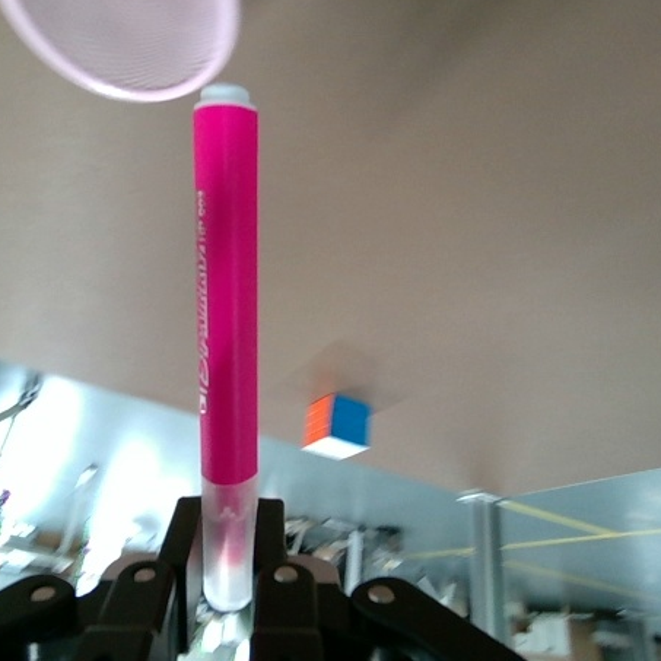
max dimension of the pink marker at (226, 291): 128 millimeters
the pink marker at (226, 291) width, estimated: 14 millimeters
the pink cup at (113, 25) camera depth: 251 millimeters
